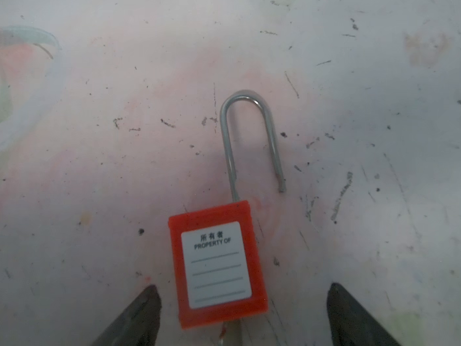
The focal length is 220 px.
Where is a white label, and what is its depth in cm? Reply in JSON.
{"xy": [215, 263], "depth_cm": 9.9}
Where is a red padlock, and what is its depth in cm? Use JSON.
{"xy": [222, 293], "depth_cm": 9.7}
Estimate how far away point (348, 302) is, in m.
0.08
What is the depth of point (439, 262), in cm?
11.4
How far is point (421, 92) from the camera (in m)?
0.13
